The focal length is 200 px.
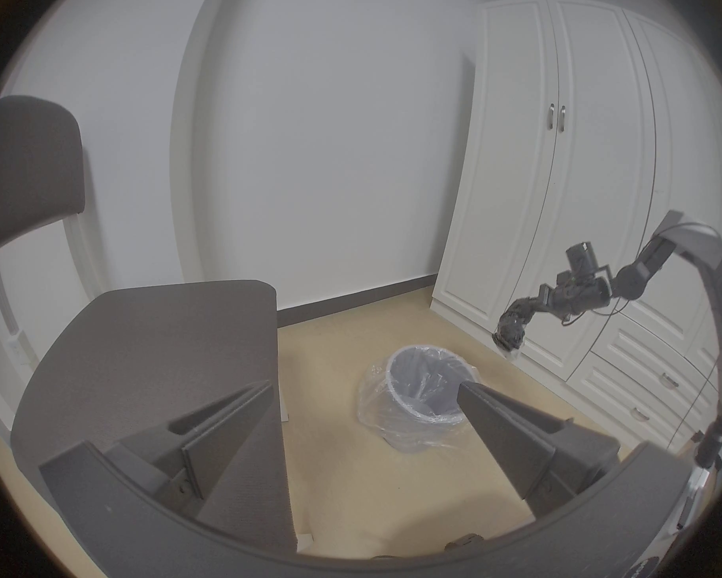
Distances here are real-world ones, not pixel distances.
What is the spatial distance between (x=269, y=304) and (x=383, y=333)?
73.0 cm

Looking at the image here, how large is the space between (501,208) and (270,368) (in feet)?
3.164

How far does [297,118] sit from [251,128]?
6.36 inches

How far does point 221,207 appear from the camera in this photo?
55.1cm

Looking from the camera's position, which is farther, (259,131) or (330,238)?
(330,238)

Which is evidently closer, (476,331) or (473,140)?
(473,140)

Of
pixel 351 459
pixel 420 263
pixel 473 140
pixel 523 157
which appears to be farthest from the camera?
pixel 420 263

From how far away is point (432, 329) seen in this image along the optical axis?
100.7cm

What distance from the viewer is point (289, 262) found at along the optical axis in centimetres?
78.4

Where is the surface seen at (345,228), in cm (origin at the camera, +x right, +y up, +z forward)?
(-6.7, 26.2, 86.3)

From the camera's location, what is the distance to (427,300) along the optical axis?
50.61 inches

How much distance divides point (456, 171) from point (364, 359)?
1.225 meters

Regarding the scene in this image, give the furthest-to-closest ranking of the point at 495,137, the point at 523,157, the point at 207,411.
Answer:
the point at 495,137 > the point at 523,157 > the point at 207,411

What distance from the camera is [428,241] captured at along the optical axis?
48.83 inches

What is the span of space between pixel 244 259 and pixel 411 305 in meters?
0.923

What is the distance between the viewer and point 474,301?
0.917m

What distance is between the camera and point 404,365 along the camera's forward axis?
0.520 metres

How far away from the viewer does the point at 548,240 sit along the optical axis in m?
0.588

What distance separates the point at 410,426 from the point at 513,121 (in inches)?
44.10

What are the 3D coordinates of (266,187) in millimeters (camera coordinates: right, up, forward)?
(-320, 340, 607)

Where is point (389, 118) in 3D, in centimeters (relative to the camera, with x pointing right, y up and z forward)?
(12.1, 74.0, 71.1)

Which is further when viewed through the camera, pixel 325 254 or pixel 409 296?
pixel 409 296

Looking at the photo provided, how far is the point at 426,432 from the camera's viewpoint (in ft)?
1.142
